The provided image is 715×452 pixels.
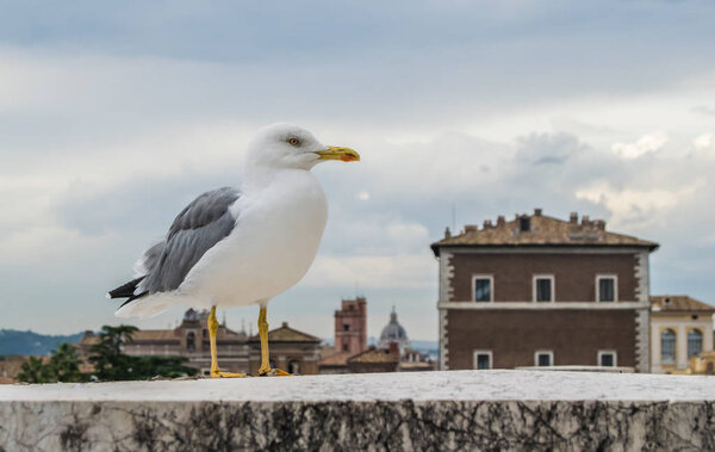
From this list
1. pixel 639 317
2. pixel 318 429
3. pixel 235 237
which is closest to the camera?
pixel 318 429

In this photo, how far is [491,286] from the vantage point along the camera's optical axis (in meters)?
35.3

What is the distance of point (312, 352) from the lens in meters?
58.0

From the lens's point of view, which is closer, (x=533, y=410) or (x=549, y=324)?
(x=533, y=410)

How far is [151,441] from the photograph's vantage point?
3004 mm

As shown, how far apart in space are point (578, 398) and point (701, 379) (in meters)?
0.83

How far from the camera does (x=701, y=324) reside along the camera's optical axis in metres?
68.1

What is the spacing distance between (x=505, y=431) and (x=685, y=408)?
0.54 m

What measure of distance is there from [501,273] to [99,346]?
14020 millimetres

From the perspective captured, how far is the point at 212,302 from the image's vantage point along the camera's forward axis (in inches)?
183

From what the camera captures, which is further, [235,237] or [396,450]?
[235,237]

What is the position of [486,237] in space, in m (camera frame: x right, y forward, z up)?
(4.47, 36.06, -0.41)

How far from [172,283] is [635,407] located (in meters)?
2.49

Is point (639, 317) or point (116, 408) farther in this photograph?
point (639, 317)

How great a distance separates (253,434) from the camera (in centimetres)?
296

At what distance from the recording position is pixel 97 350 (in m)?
36.2

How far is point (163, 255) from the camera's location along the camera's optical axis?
4992mm

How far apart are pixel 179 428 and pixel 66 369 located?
115 ft

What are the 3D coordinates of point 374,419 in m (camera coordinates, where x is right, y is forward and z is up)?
(0.05, 2.96, -0.55)

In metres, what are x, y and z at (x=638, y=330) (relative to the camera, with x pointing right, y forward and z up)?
(9.49, 35.31, -3.55)

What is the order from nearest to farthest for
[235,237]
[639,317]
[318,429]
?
[318,429]
[235,237]
[639,317]

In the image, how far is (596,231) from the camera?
119ft

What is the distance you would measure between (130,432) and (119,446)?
0.18 ft
